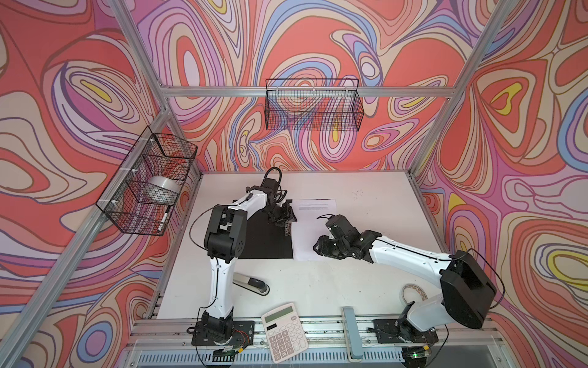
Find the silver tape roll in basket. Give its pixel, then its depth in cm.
(164, 182), 75.8 cm
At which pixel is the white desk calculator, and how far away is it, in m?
(282, 328), 0.737 m
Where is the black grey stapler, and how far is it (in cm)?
(257, 286), 79.7 cm
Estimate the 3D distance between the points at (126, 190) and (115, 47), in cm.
45.5
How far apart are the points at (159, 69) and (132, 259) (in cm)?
70.8
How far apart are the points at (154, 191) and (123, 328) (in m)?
0.447
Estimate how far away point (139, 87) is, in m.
0.819
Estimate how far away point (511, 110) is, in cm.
70.1
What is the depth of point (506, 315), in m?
0.720
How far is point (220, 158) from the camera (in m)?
1.202
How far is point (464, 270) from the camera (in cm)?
48.6
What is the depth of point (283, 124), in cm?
106.1
